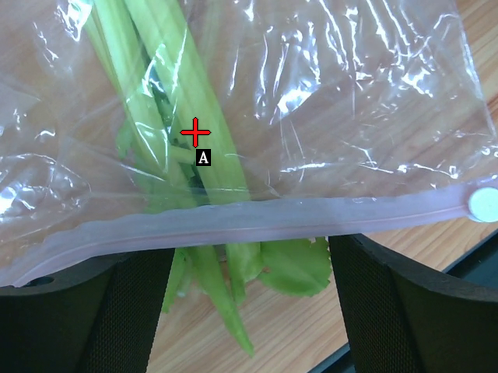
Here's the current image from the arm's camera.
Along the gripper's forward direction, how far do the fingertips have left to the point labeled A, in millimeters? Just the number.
28
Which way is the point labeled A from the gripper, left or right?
left
